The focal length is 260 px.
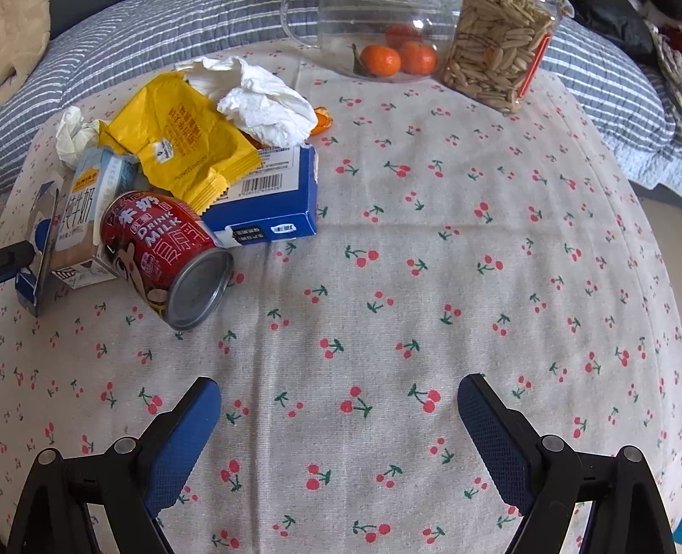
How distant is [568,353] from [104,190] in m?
0.344

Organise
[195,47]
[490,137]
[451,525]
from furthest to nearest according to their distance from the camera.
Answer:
[195,47], [490,137], [451,525]

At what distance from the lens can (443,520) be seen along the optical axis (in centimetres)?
11.6

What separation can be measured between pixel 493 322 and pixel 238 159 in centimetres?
17.7

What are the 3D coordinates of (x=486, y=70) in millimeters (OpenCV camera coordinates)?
(134, -200, 205)

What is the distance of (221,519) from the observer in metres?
0.116

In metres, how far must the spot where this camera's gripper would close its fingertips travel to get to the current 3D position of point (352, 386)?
0.022

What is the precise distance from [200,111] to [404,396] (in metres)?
0.210

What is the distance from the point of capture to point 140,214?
0.140m

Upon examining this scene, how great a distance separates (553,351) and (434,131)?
18.4 cm

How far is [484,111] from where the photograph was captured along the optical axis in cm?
22.8

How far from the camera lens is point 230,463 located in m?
0.128

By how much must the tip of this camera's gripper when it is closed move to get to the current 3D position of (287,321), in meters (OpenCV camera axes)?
(-0.030, -0.017, 0.028)

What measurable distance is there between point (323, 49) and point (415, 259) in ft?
0.767

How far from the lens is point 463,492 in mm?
122

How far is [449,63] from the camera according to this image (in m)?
0.223

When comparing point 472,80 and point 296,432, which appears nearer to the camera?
point 296,432

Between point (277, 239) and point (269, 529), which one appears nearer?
point (269, 529)

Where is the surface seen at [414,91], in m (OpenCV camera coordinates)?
(0.067, -0.179, 0.234)

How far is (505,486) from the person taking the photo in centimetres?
6.2

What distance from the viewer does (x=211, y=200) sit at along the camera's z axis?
16.0 centimetres

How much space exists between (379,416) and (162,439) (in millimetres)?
104

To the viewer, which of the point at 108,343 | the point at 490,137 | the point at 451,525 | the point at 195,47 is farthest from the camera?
the point at 195,47

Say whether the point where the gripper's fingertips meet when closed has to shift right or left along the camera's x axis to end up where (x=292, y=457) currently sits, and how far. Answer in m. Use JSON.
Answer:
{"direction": "left", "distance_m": 0.026}

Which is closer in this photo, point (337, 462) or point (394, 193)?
point (337, 462)

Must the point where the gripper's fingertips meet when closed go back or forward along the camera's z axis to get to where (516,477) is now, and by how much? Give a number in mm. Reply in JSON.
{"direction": "back", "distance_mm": 71}

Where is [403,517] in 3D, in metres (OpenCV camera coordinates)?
(0.031, 0.119, 0.118)
